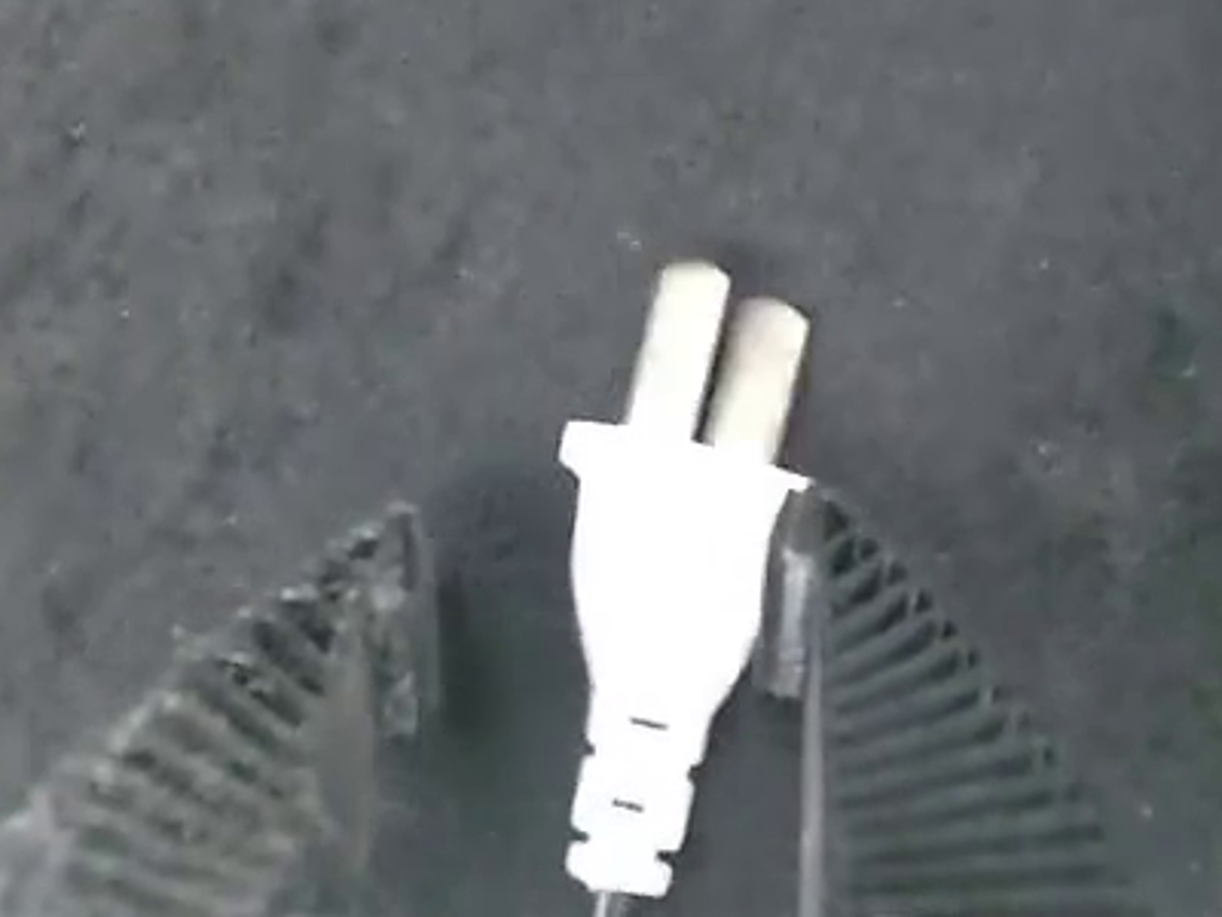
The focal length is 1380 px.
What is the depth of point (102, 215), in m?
0.121
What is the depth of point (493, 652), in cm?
12.5
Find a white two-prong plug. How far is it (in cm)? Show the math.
Position in the image: (679, 511)
Opposite edges: (684, 264), (684, 832)
Span in the image = 832 - 264 = 568 px
Physical span ≈ 5.0 cm
Distance from the camera = focal length * physical span / span in the image = 1380 * 5.0 / 568 = 12.1 cm
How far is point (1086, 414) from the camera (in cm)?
12.8
